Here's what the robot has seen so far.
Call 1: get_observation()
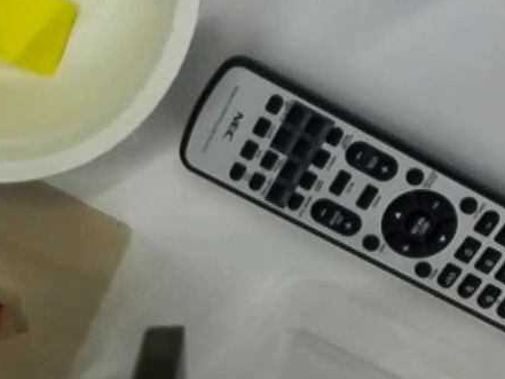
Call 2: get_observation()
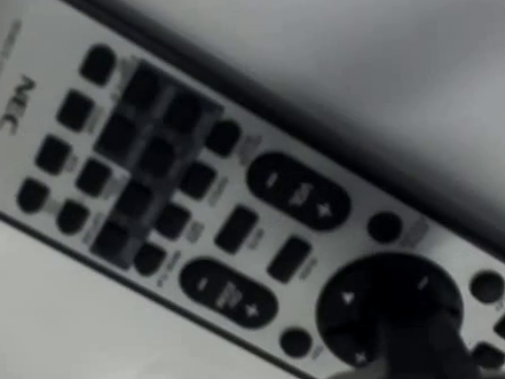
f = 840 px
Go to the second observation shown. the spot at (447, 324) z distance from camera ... 15.3 centimetres.
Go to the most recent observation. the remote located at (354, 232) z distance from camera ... 16.3 centimetres.
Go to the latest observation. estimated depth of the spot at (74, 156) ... 16.0 centimetres.
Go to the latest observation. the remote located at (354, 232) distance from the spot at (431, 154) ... 2.7 centimetres.
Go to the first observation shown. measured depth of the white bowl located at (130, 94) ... 28.9 centimetres.
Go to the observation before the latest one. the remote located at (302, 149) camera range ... 32.8 centimetres.
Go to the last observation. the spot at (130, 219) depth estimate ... 16.4 centimetres.
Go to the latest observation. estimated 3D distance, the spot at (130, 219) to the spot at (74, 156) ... 1.6 centimetres.
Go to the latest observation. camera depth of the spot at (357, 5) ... 16.5 centimetres.
